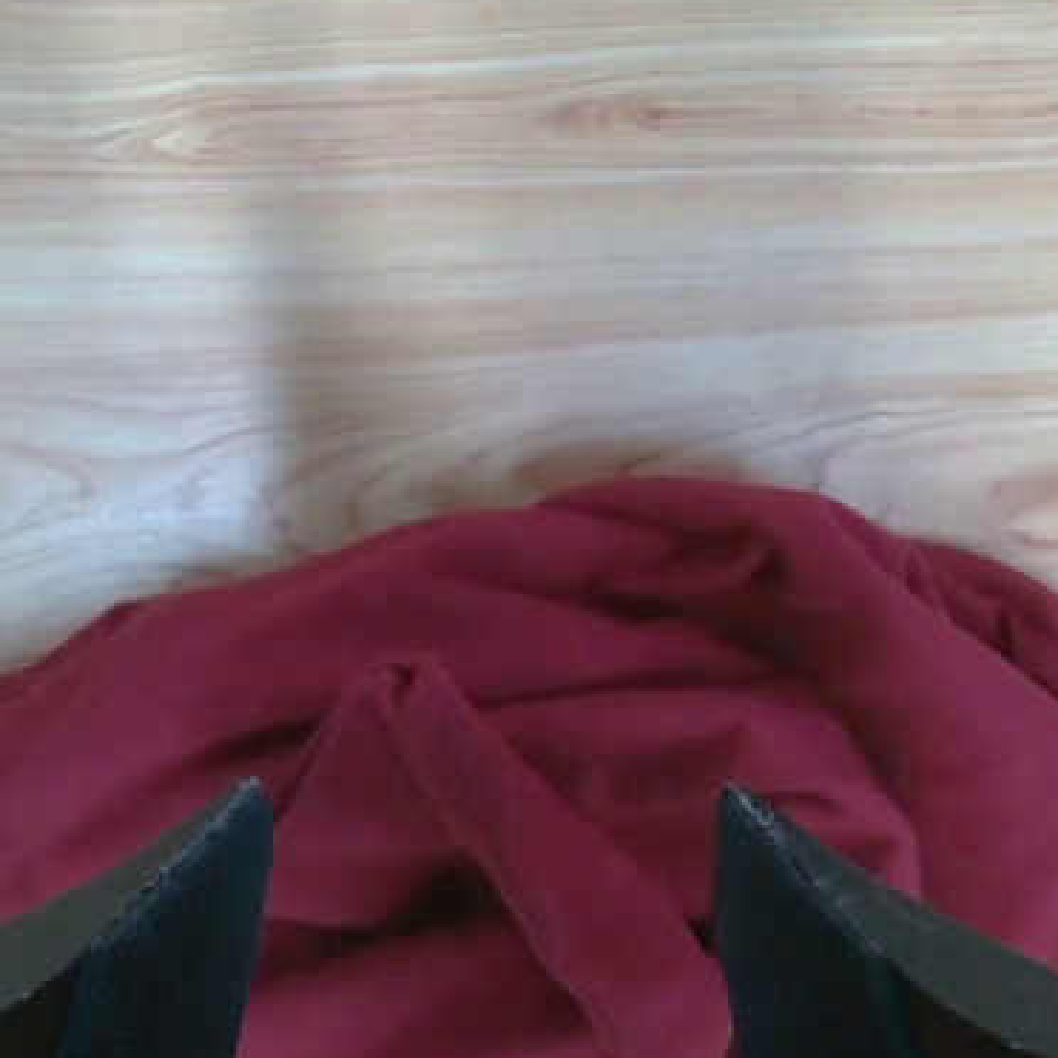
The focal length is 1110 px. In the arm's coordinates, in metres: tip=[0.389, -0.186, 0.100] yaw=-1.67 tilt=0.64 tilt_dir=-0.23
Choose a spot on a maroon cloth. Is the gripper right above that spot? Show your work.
Maroon cloth: pixel (493, 712)
Where the gripper would land: (474, 764)
Gap right in the image ~ 0.006 m
Gap up in the image ~ 0.003 m
Image right, in the arm's axes = (cos(yaw), sin(yaw)) = (cos(-1.67), sin(-1.67)) = (-0.099, -0.995)
Image up, in the arm's axes = (-sin(yaw), cos(yaw)) = (0.995, -0.099)
Move = gap right * image right + gap up * image up = 0.006 * (-0.099, -0.995) + 0.003 * (0.995, -0.099) = (0.002, -0.006) m
New position = tip + move = (0.389, -0.186) + (0.002, -0.006) = (0.391, -0.192) m
Length of the move = sqrt(0.002**2 + (-0.006)**2) = 0.006 m
Lined up (within 0.02 m)? 0.006 < 0.02, so yes
